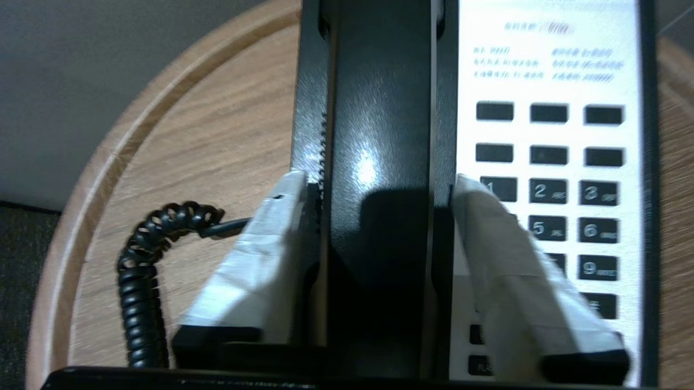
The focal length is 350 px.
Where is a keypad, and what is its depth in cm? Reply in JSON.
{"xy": [548, 188], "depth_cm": 13.6}
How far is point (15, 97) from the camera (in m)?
0.334
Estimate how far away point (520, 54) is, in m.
0.140
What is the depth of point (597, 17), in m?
0.141
